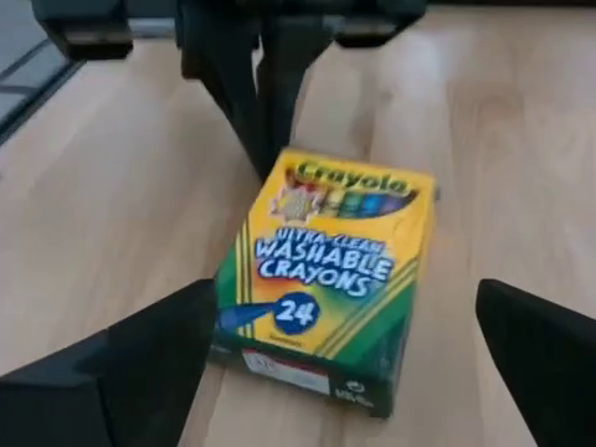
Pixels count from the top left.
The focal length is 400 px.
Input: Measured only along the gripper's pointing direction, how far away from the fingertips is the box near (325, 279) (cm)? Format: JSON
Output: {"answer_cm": 3.3}
